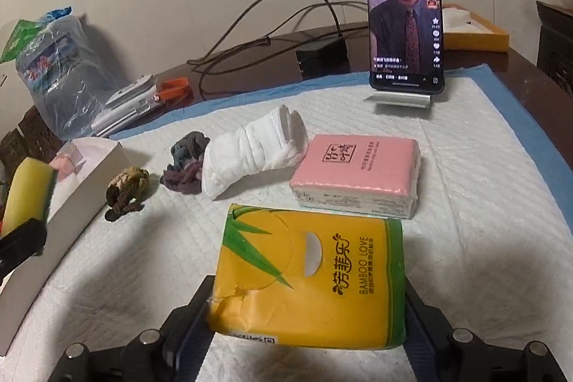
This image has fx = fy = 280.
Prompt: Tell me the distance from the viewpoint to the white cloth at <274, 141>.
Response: 6.9 in

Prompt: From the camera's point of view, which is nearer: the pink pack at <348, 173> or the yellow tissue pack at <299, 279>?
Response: the yellow tissue pack

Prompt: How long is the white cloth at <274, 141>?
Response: 3.1 in

